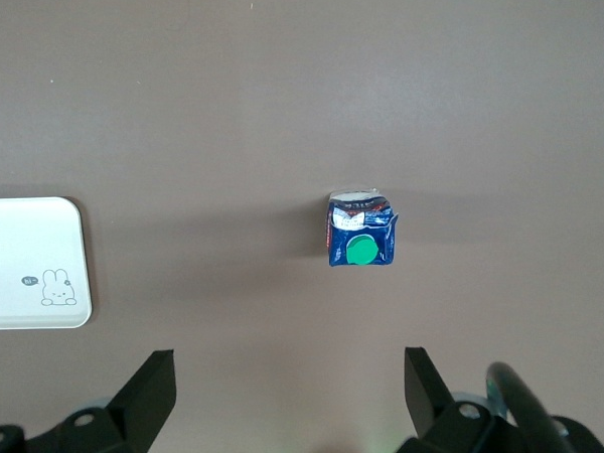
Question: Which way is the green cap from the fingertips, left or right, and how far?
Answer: right by 0.061 m

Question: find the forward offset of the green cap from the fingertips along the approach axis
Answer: approx. 0.246 m

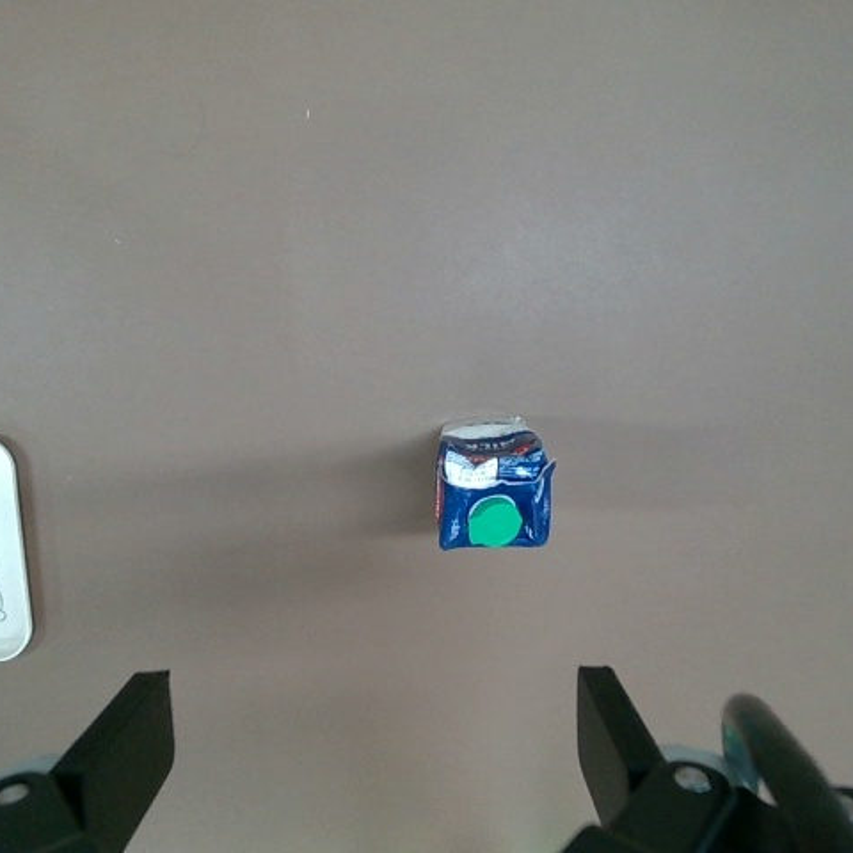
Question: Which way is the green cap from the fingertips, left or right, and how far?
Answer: right by 0.059 m

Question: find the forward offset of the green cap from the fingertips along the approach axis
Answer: approx. 0.262 m

